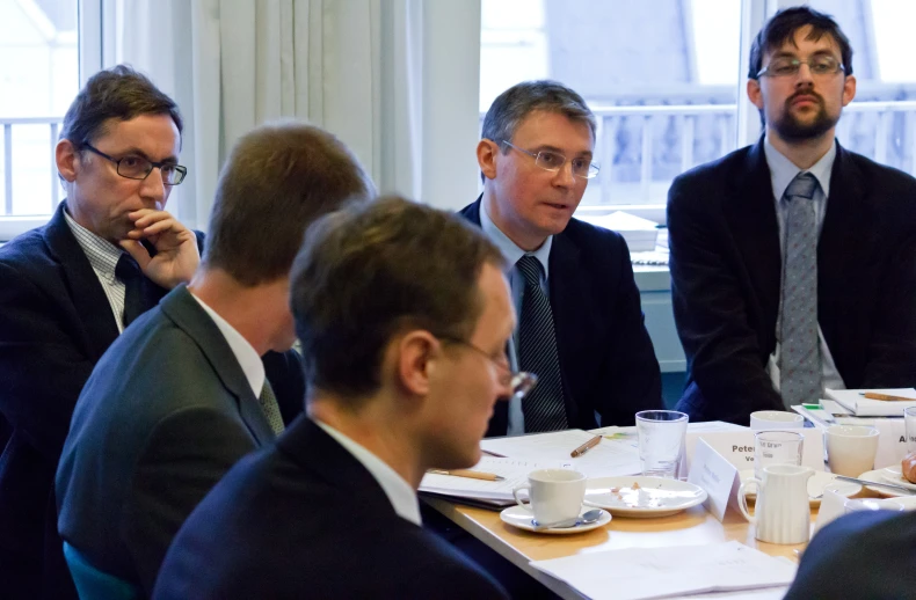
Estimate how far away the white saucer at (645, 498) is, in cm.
534.3
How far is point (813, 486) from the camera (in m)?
5.378
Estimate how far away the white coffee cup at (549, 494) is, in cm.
521.7
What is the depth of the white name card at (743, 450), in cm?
545.1
